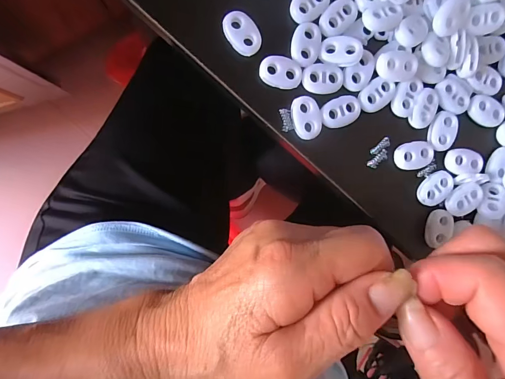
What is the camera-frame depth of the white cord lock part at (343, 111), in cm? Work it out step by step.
Edges: (320, 111), (360, 111)
Actual size parallel to the image plane ~ 2.1 cm
Size in the image = 360 - 320 = 40 px
Focal length ~ 350 px
Depth = focal length * actual size / size in the image = 350 * 2.1 / 40 = 18.4 cm
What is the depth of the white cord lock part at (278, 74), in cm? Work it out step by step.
Edges: (258, 72), (302, 72)
Actual size parallel to the image plane ~ 2.2 cm
Size in the image = 302 - 258 = 44 px
Depth = focal length * actual size / size in the image = 350 * 2.2 / 44 = 17.5 cm
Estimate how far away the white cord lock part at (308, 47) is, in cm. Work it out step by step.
Edges: (309, 22), (302, 67)
Actual size parallel to the image plane ~ 2.4 cm
Size in the image = sqrt((309 - 302)**2 + (67 - 22)**2) = 46 px
Depth = focal length * actual size / size in the image = 350 * 2.4 / 46 = 18.3 cm
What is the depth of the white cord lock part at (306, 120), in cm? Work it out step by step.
Edges: (300, 96), (310, 139)
Actual size parallel to the image plane ~ 2.4 cm
Size in the image = sqrt((310 - 300)**2 + (139 - 96)**2) = 44 px
Depth = focal length * actual size / size in the image = 350 * 2.4 / 44 = 19.1 cm
